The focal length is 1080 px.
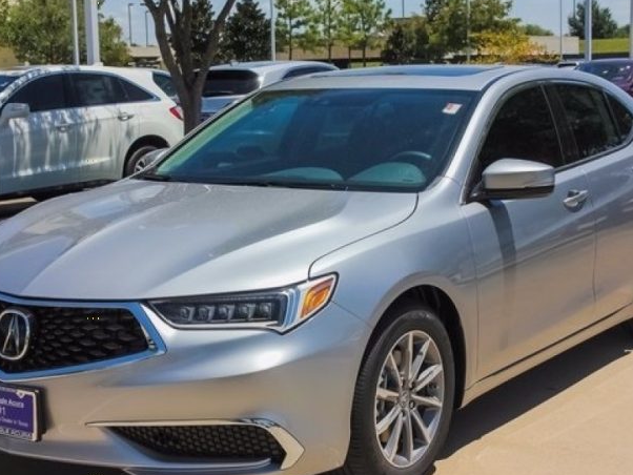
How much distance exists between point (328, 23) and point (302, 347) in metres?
55.5

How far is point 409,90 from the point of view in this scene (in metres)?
5.23

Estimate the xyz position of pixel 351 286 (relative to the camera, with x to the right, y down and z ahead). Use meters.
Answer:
(0.13, 0.18, 3.88)

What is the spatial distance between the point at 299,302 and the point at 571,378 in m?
2.55

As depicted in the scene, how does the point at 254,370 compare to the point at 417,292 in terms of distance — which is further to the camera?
the point at 417,292

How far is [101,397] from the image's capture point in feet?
12.0

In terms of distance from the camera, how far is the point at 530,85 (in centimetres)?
539

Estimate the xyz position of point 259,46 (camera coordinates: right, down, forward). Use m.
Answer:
(-2.80, -9.31, 52.99)

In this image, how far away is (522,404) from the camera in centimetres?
538

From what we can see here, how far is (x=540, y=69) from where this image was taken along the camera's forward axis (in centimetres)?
563

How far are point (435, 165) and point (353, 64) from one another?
56.3 meters

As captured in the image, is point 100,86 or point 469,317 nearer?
point 469,317

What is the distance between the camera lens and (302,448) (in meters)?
3.71

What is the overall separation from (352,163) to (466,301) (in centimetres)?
86

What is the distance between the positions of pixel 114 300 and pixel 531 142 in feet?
7.93

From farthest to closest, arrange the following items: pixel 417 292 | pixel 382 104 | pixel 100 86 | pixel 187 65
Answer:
pixel 100 86, pixel 187 65, pixel 382 104, pixel 417 292

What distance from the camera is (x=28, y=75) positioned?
11.7 m

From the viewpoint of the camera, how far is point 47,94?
1185 centimetres

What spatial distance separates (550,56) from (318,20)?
12791 mm

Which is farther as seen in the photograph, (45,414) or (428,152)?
(428,152)

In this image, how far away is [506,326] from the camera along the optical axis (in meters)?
4.73

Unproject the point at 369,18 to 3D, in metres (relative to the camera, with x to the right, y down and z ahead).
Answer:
(2.86, -11.82, 58.69)

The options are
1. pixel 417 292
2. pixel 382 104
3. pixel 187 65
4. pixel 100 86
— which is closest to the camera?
pixel 417 292
